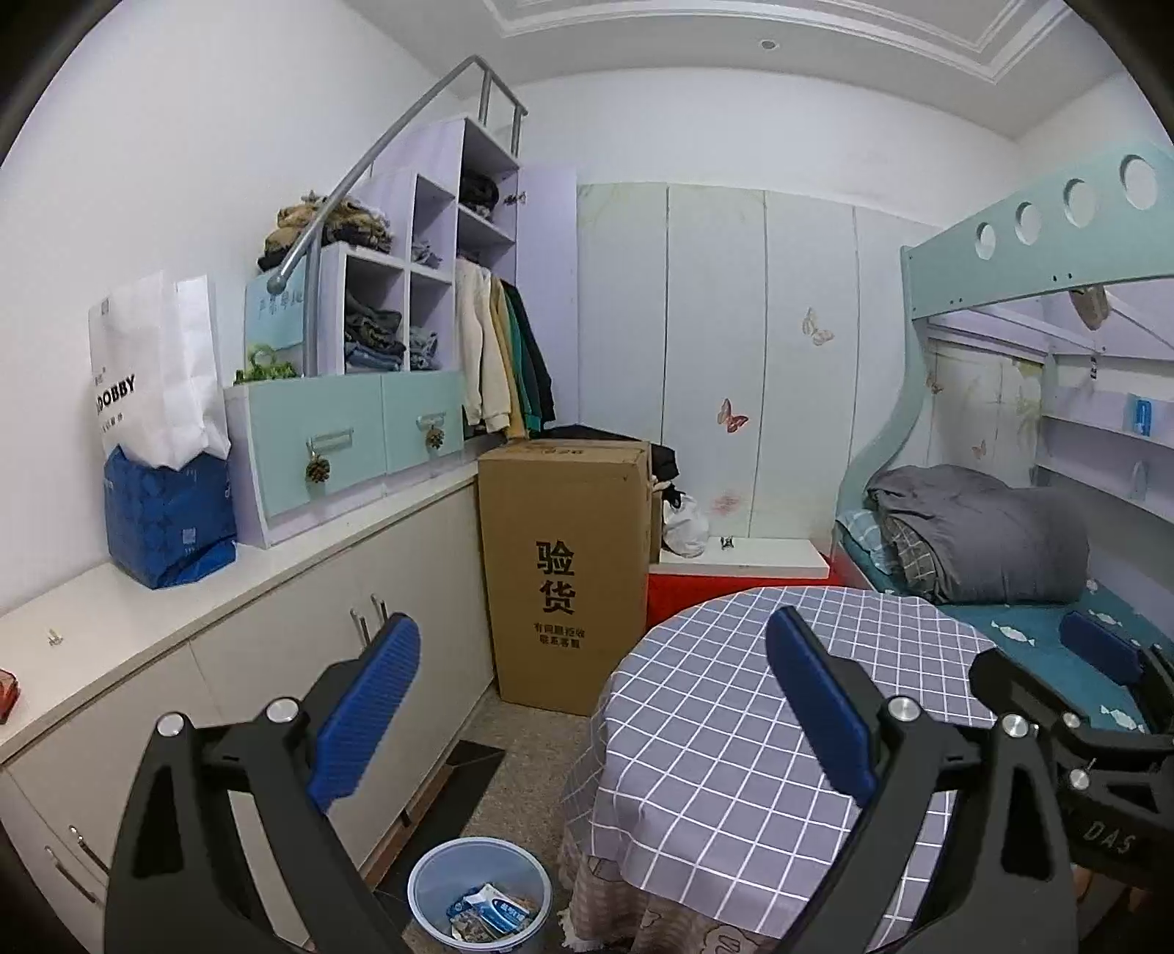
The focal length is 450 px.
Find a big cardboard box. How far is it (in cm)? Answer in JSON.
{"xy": [564, 508], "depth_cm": 117.1}
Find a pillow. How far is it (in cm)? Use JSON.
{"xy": [862, 525], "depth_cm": 152.7}
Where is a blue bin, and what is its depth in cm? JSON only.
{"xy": [454, 869], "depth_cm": 60.9}
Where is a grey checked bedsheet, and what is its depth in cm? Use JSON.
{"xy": [698, 787], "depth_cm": 32.0}
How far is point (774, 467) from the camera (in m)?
1.721
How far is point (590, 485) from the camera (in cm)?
114.1
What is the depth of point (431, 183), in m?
1.020
